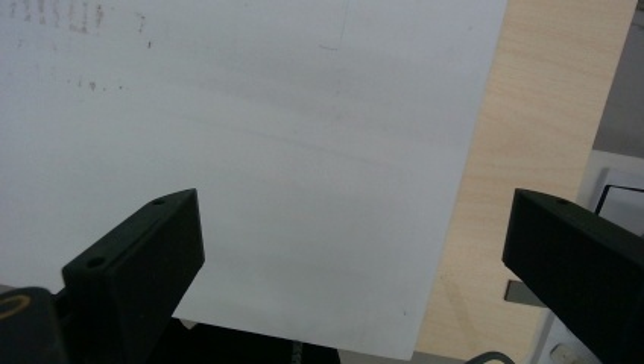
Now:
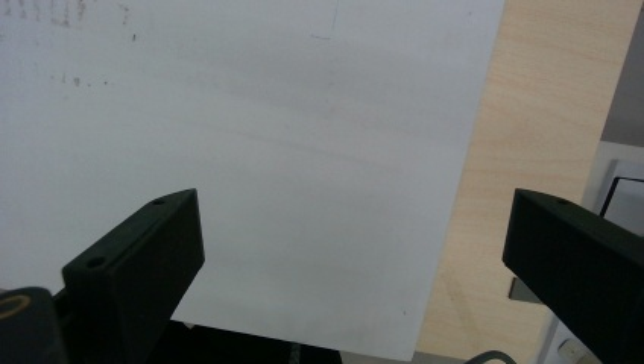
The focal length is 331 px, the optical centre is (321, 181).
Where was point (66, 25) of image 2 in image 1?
[83, 31]
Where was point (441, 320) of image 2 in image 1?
[439, 321]
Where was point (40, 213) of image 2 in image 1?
[52, 212]
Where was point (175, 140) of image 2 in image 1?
[186, 143]
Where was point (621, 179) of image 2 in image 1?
[612, 187]
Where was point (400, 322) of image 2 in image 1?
[400, 322]
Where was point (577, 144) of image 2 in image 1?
[571, 153]
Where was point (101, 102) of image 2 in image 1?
[115, 105]
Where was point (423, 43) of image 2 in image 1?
[426, 55]
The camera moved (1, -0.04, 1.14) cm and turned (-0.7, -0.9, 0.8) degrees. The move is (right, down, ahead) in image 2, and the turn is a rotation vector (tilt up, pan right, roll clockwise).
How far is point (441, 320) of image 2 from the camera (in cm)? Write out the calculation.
Same point in image 1: (439, 321)
Lens distortion: small
Without the rotation = (439, 321) rotated by (0.7, 0.9, -0.8) degrees = (446, 315)
Disparity in x = 446 − 441 = 5 px, too small to triangulate
Depth by eye ≈ 33.2 cm
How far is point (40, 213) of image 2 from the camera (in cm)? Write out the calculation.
Same point in image 1: (52, 212)
Lens distortion: small
Without the rotation = (52, 212) rotated by (0.7, 0.9, -0.8) degrees = (61, 211)
Disparity in x = 61 − 40 = 21 px
Pixels from centre = 61 − 321 = -260 px
Depth = (focal length × move right − pixels from centre × move ahead) / disparity = (331 × 1 − (-260) × 1.14) / 21 = (331 − (-296.4)) / 21 = 627.4 / 21 = 29.9 cm
